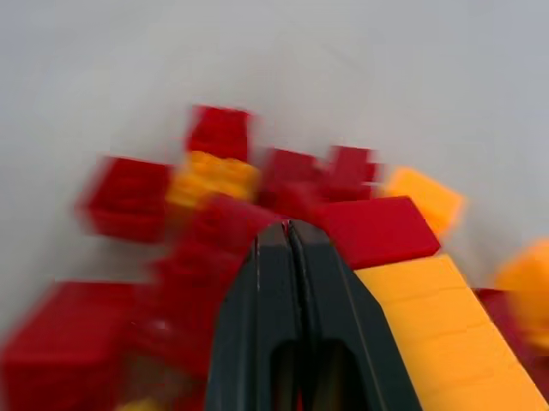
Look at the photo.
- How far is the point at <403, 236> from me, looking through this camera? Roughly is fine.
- ~11 cm.
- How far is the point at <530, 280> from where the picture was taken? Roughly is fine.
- ~14 cm.
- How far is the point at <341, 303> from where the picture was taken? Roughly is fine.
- ~6 cm.
